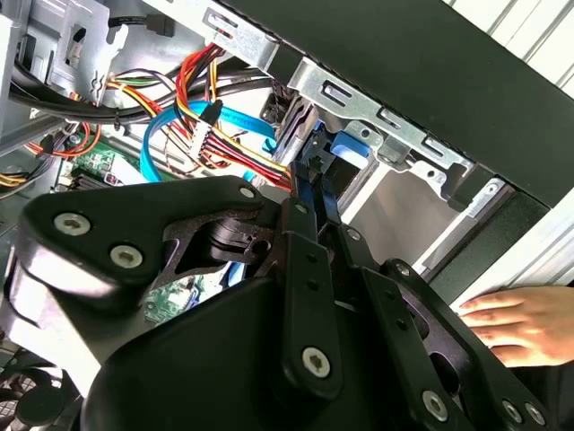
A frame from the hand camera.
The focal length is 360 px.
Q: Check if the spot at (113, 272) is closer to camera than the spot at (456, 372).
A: yes
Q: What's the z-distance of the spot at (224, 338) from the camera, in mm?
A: 69 mm
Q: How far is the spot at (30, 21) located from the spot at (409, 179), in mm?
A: 299 mm
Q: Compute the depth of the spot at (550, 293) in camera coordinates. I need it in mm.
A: 376 mm
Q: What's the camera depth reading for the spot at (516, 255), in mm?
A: 370 mm
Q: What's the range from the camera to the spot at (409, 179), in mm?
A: 255 mm
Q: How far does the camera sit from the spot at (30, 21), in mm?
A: 257 mm
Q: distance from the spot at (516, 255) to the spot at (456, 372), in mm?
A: 338 mm
